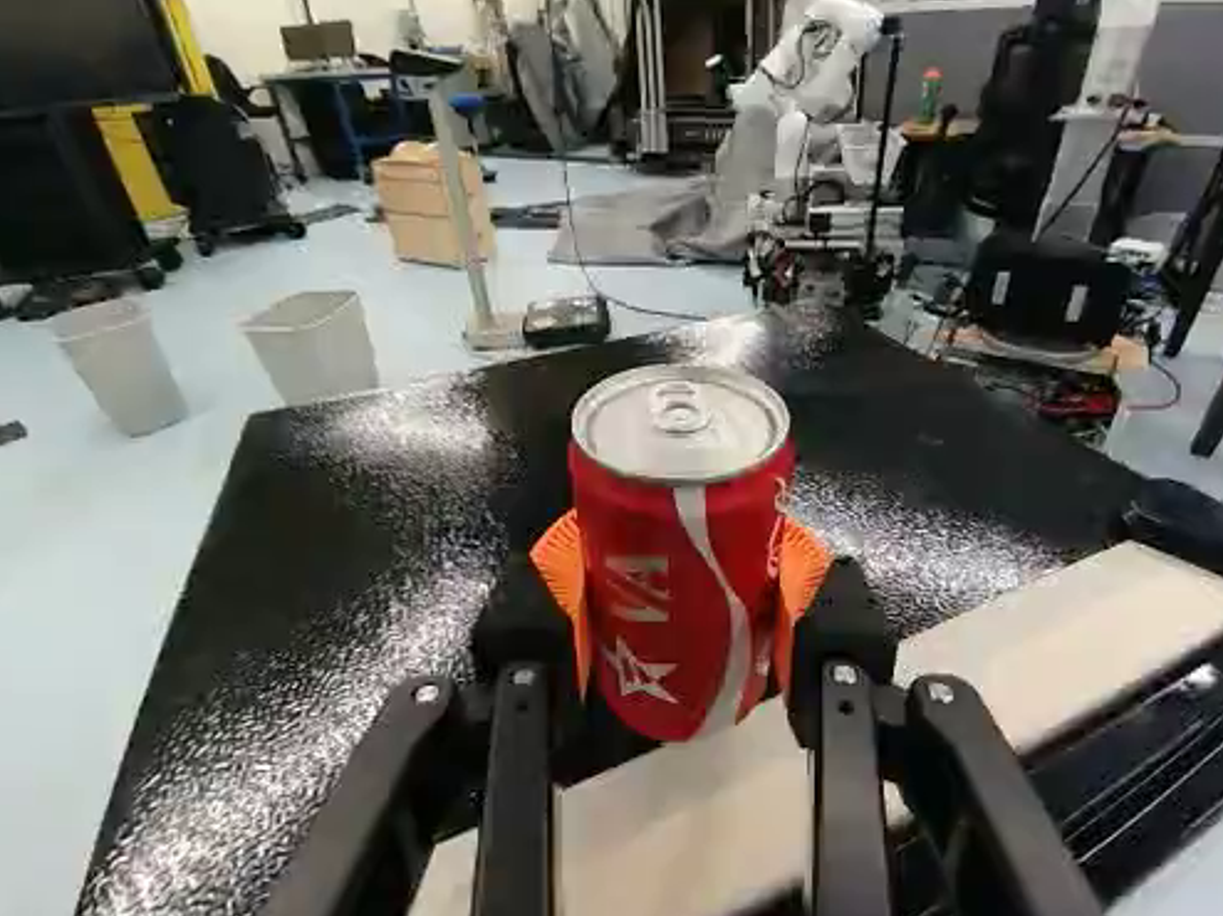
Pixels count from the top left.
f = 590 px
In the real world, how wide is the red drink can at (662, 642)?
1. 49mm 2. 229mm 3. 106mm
1
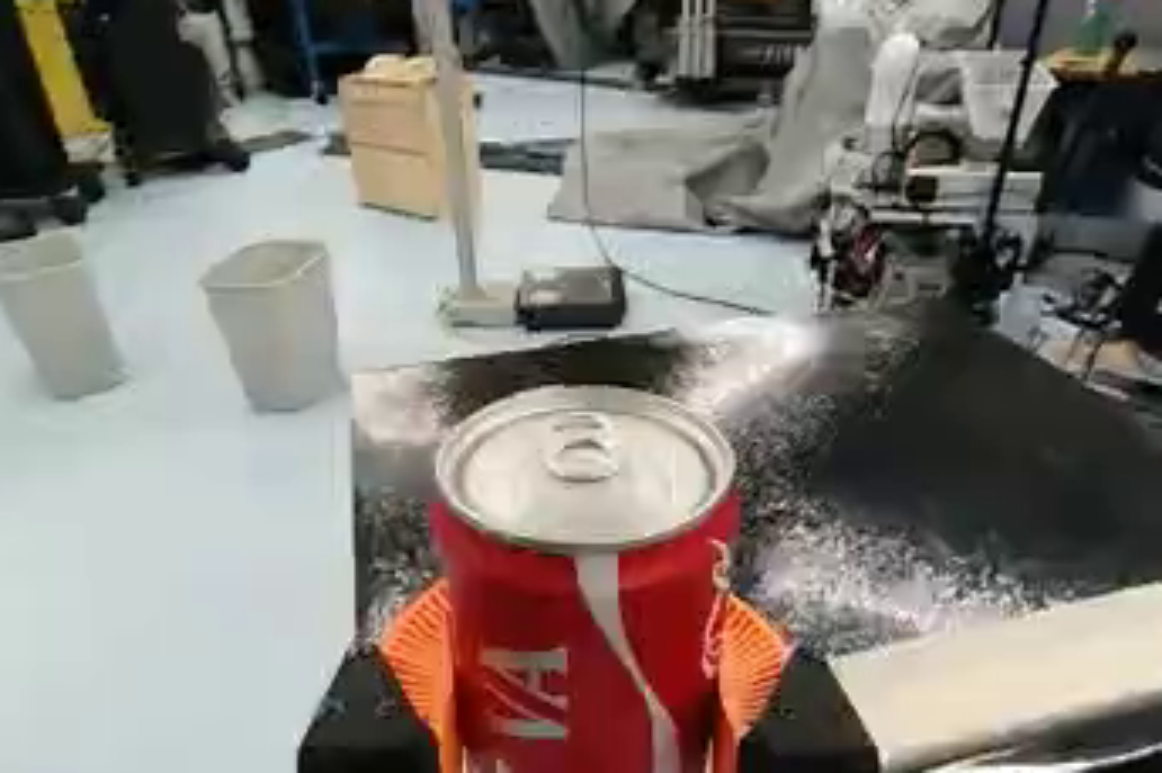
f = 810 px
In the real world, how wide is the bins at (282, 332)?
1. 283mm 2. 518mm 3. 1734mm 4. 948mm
1
